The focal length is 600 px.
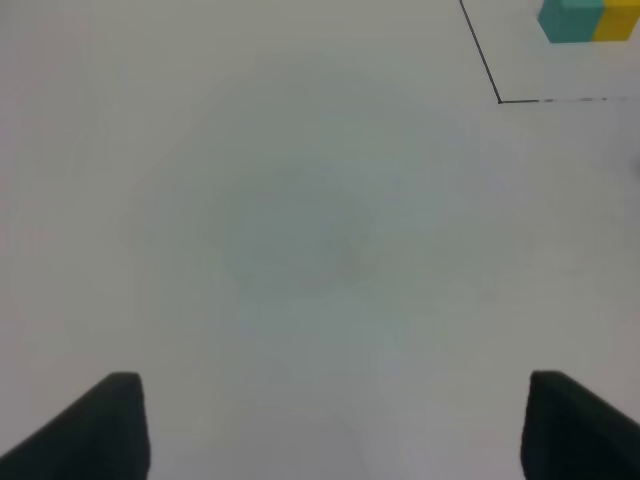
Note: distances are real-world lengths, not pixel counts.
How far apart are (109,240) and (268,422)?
0.174 meters

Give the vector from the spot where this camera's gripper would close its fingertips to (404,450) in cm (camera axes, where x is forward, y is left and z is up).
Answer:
(22.2, -4.1, -8.7)

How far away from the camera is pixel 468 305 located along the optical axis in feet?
1.329

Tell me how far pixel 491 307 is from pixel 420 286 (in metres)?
0.048

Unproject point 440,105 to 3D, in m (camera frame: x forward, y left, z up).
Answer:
(0.523, -0.099, 0.119)

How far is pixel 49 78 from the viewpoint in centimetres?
52.3

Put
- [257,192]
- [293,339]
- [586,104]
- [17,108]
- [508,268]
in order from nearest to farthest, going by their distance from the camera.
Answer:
[293,339] < [508,268] < [257,192] < [17,108] < [586,104]

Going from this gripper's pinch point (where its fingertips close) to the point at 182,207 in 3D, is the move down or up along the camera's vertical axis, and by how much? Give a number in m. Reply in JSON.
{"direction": "up", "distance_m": 0.057}

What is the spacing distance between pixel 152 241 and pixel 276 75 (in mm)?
201

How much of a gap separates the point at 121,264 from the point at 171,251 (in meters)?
0.034

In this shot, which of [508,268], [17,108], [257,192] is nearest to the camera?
[508,268]

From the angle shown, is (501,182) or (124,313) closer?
(124,313)

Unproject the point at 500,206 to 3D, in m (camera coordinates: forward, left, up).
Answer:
(0.458, -0.132, 0.028)

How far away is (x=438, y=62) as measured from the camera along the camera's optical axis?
558 millimetres

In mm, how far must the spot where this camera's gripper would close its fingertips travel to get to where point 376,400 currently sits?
249

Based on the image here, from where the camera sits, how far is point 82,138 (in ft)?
1.582

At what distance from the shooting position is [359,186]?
0.465 m

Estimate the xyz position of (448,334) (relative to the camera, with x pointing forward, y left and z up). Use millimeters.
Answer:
(391, -79, -58)

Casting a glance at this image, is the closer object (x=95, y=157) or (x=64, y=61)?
(x=95, y=157)

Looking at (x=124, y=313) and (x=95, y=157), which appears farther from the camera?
(x=95, y=157)

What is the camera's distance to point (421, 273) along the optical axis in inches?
16.50

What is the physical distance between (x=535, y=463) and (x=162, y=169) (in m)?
0.399

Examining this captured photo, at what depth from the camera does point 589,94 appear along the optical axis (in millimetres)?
539

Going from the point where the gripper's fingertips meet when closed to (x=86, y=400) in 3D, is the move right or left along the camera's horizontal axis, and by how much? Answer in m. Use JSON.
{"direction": "left", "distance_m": 0.044}

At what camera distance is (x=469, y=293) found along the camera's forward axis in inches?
16.16

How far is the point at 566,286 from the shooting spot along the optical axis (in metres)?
0.417

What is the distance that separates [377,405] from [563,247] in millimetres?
184
